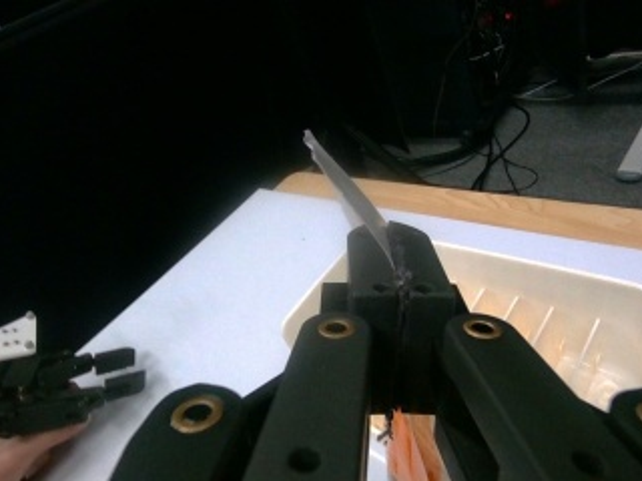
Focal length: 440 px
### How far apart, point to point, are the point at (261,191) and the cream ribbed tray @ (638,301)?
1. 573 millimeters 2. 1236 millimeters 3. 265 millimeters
1

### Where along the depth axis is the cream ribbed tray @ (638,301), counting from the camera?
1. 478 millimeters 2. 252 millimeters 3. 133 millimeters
2

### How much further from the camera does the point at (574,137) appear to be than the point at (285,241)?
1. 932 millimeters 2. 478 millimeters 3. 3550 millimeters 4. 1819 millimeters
1

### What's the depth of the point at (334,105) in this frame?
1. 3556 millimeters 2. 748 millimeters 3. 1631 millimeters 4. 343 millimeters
3

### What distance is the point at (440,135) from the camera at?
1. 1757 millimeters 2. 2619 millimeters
1

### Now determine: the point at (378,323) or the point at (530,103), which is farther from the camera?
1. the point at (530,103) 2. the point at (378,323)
1

